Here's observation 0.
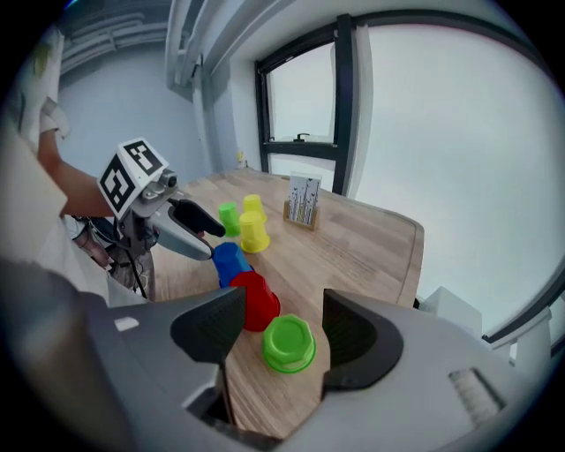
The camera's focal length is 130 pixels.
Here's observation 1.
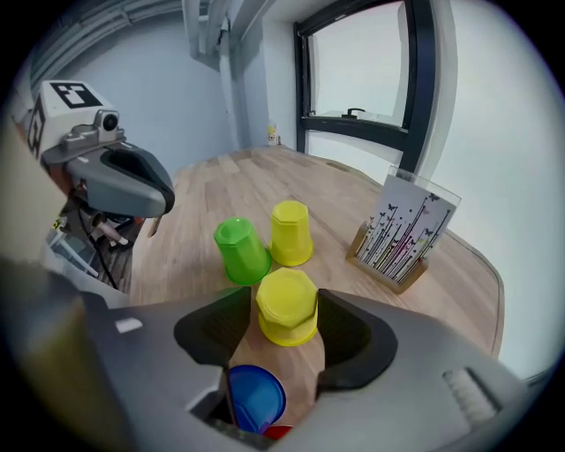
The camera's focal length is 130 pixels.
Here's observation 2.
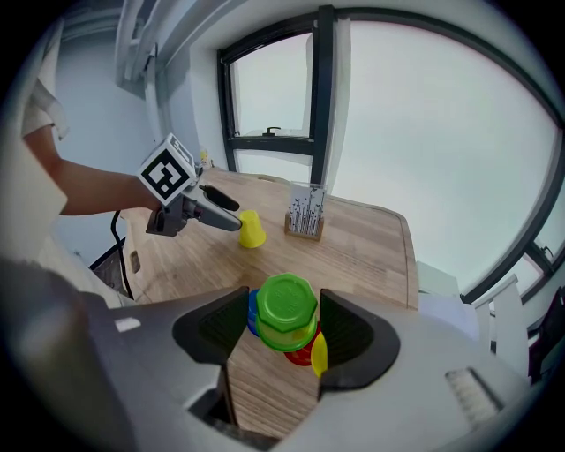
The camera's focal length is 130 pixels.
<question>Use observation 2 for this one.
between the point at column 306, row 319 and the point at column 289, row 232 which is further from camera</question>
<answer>The point at column 289, row 232.</answer>
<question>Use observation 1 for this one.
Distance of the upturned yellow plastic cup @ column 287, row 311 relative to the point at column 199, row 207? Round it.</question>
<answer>About 15in.</answer>
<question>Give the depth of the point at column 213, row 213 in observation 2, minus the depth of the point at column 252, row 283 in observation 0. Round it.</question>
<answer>2in.</answer>
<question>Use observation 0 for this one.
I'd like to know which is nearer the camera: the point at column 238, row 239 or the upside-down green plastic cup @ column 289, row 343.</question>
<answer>The upside-down green plastic cup @ column 289, row 343.</answer>
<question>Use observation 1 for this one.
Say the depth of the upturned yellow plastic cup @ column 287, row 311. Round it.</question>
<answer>About 3in.</answer>
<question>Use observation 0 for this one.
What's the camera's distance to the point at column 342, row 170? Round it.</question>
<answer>About 30in.</answer>
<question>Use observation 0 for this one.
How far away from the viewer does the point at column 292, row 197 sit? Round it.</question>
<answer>About 15in.</answer>
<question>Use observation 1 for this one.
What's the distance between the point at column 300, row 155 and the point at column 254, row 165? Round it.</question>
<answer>About 10in.</answer>
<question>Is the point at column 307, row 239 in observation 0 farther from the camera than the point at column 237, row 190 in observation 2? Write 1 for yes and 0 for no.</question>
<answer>0</answer>
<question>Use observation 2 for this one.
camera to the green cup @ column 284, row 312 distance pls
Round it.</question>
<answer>About 3in.</answer>
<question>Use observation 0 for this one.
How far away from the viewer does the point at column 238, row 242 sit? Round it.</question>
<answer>About 13in.</answer>
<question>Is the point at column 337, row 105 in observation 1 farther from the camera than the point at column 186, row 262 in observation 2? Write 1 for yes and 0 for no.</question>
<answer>1</answer>
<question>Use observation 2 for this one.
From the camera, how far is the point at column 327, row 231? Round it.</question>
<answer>About 15in.</answer>
